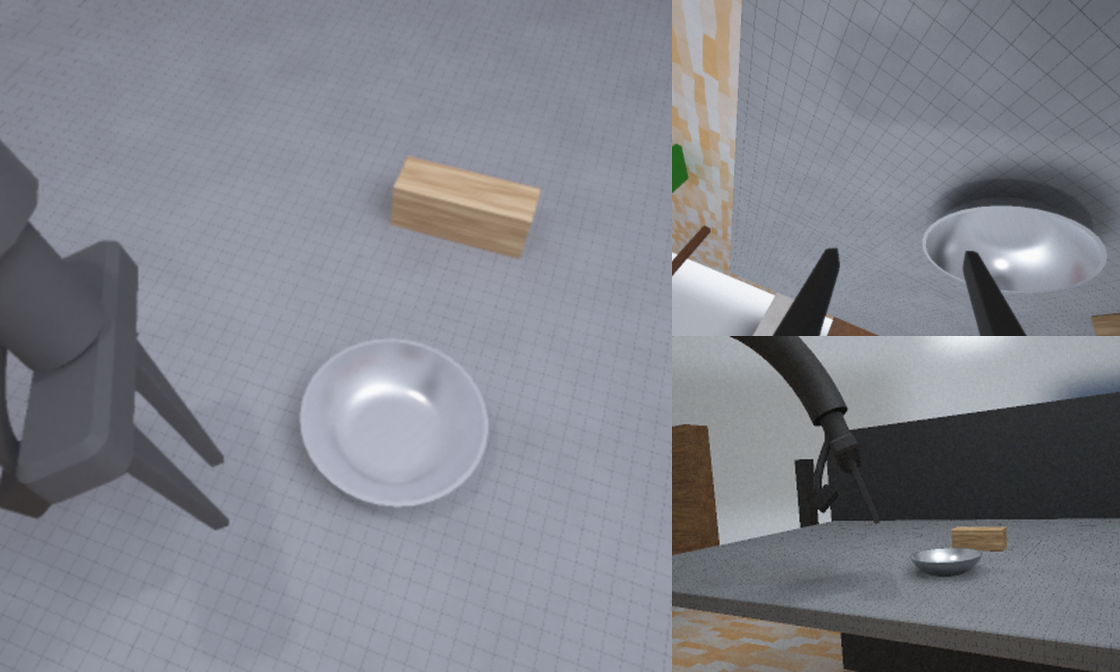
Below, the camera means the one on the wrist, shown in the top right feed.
What's the distance between the bowl @ (1016,244) and the point at (1102,296) (centimetres)? No need to be exact. Tell me briefly.
Answer:
The distance from the bowl @ (1016,244) to the point at (1102,296) is 13 cm.
What's the distance between the point at (1032,152) and the point at (818,130) (centimetres)? No need to be exact. Tell me briefly.
Answer:
The distance from the point at (1032,152) to the point at (818,130) is 16 cm.
What's the distance between the point at (1114,145) and the point at (894,266) (centimetres)? No need to be exact. Tell me briefly.
Answer:
The distance from the point at (1114,145) to the point at (894,266) is 28 cm.
What's the distance between the point at (992,23) and the point at (975,226) (centimetres)? No need to be exact. Tell me briefly.
Answer:
The distance from the point at (992,23) to the point at (975,226) is 16 cm.
